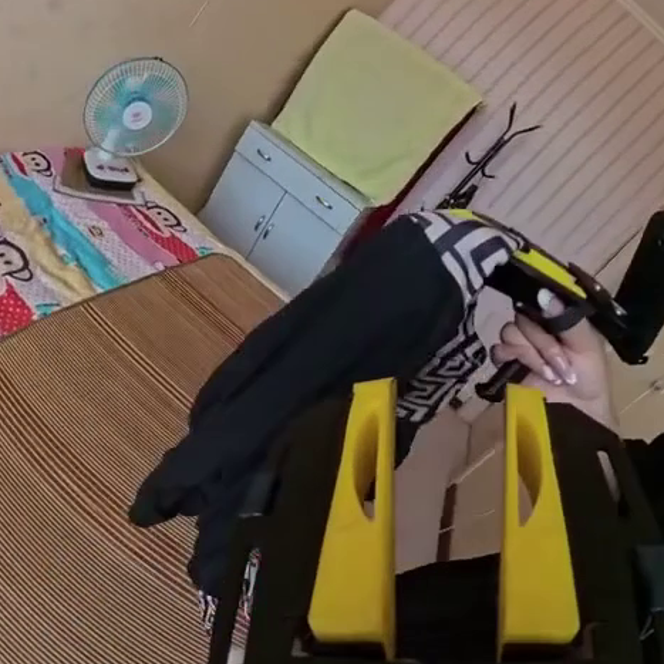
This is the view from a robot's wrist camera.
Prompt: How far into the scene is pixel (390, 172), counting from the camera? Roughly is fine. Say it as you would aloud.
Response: two hundred twenty-one centimetres

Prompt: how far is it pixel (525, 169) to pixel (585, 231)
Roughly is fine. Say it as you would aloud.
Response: fifty-five centimetres

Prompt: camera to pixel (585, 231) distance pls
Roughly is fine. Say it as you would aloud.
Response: two hundred sixteen centimetres

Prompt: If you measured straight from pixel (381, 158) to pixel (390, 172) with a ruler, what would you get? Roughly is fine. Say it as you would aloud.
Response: ten centimetres

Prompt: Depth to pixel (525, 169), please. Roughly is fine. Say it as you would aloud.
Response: two hundred eighteen centimetres

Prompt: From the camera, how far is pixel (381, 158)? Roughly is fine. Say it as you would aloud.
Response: two hundred twenty-three centimetres

